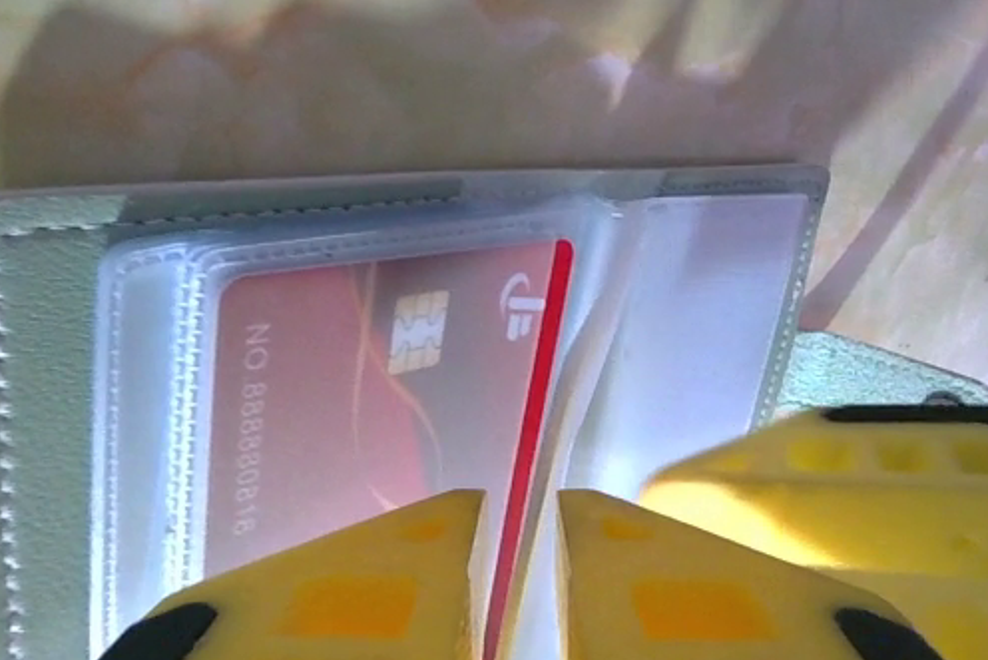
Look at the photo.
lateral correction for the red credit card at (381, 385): Left
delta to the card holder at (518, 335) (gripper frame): 0.1 cm to the left, then 0.4 cm up, then 2.4 cm forward
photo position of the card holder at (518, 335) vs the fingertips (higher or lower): Higher
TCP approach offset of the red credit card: 0.9 cm
